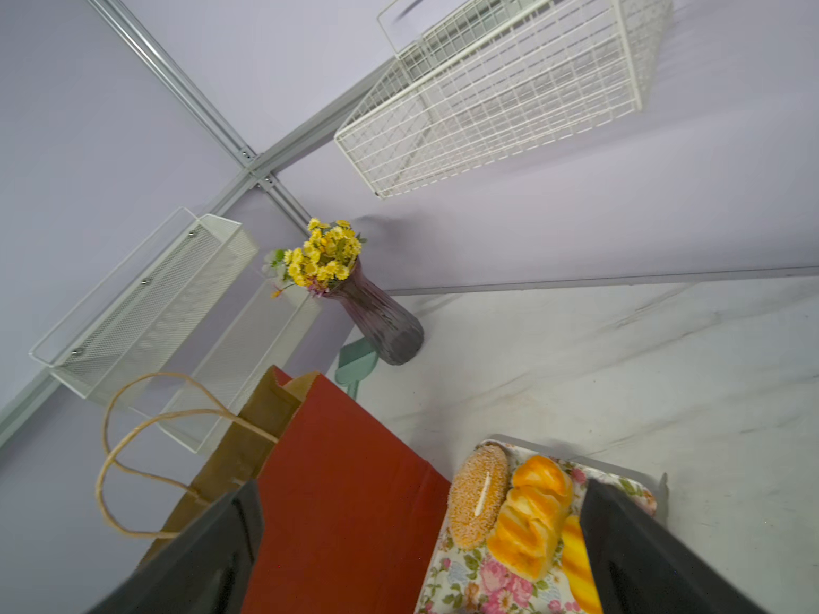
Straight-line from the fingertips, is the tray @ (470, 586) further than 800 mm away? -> No.
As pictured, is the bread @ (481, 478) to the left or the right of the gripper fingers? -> right
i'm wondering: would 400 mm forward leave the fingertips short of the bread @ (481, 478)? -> No.
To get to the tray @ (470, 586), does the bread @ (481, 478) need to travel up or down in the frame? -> down
